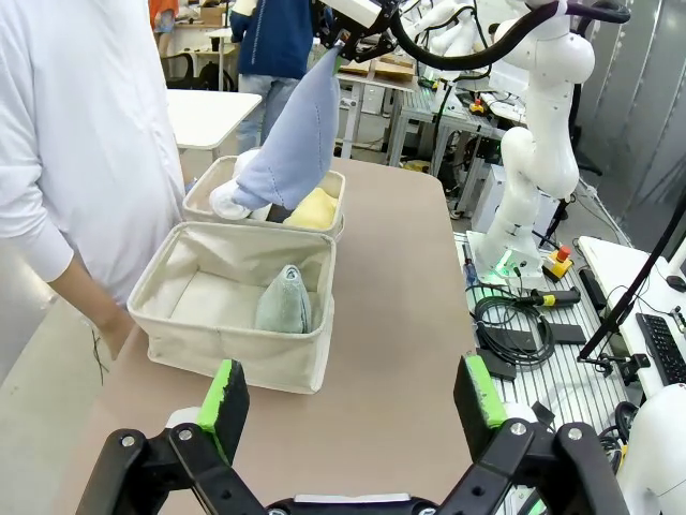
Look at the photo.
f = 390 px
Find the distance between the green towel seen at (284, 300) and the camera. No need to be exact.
48 cm

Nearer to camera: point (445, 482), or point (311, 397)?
Point (445, 482)

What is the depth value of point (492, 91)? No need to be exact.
229 cm

